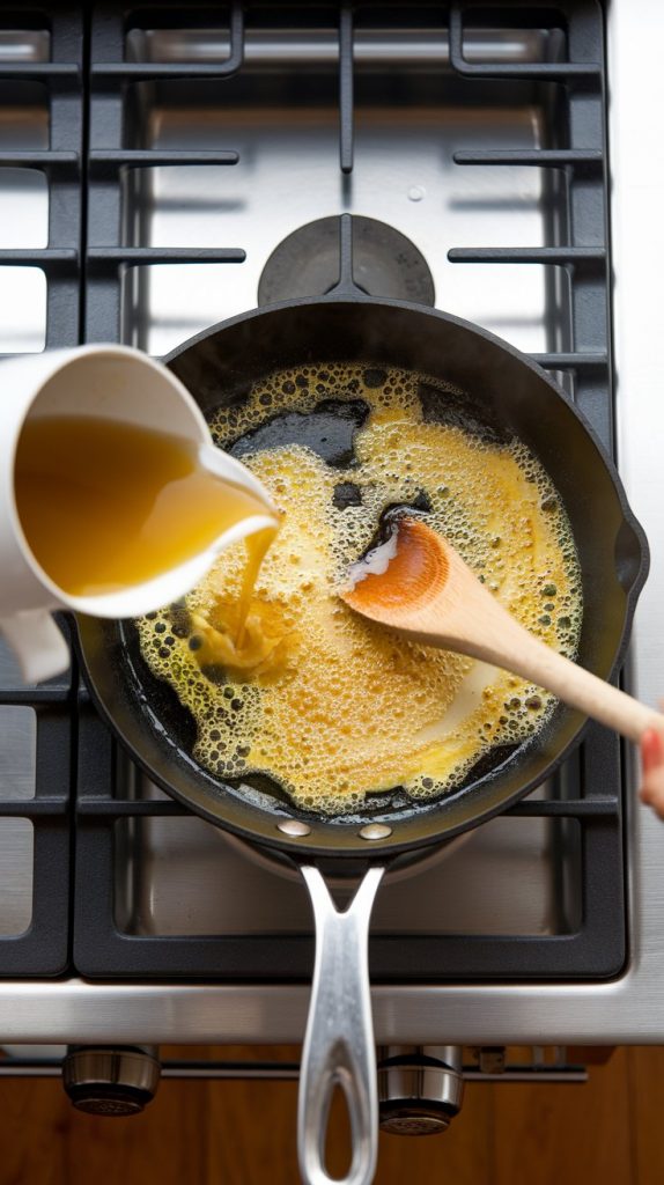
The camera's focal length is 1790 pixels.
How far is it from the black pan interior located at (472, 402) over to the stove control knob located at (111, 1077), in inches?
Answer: About 14.8 inches.
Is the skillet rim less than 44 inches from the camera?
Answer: Yes.
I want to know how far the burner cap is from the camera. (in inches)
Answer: About 36.4 inches.
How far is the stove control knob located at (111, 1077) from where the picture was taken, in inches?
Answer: About 33.8 inches.
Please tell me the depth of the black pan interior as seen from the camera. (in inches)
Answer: About 35.5 inches.
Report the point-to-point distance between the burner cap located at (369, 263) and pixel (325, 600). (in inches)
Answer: About 7.0 inches.
